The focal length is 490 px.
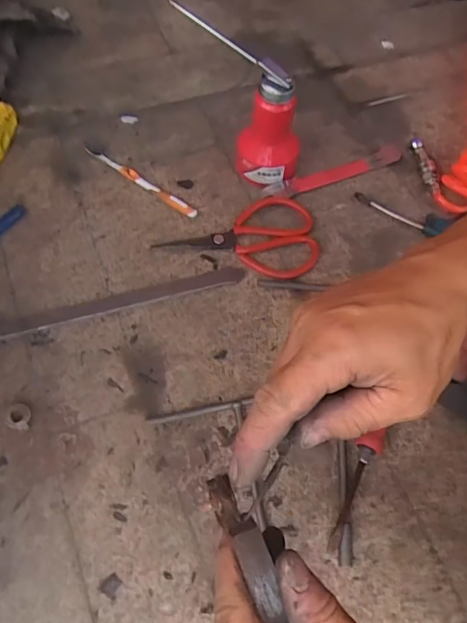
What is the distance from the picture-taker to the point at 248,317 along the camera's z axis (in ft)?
1.771

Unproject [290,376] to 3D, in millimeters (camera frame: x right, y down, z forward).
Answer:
(26, 29, 221)

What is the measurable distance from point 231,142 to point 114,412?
37.2 cm

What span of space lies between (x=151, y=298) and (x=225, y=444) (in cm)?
17.8

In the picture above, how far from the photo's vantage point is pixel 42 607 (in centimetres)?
41.4

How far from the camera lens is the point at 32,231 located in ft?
1.900

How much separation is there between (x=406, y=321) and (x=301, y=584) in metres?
0.126

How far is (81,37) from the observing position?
2.284ft

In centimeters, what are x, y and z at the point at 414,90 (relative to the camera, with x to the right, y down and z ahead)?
(25.8, -31.5, 70.3)

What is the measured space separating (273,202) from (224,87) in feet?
0.689

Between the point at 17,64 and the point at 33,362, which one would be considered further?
the point at 17,64

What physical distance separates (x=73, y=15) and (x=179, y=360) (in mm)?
557

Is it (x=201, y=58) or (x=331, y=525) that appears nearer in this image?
(x=331, y=525)

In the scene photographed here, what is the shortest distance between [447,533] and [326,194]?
1.299 ft

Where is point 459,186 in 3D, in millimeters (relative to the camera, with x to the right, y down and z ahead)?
(275, -152, 600)

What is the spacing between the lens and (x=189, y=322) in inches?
21.05

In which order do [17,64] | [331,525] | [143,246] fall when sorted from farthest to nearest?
1. [17,64]
2. [143,246]
3. [331,525]

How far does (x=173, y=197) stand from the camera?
0.583 m

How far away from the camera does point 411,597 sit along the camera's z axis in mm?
429

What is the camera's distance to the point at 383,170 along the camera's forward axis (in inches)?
25.11

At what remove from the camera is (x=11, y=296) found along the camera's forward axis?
1.760ft

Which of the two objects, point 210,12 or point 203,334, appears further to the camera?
point 210,12

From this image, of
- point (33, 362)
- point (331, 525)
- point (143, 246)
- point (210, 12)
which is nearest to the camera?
point (331, 525)
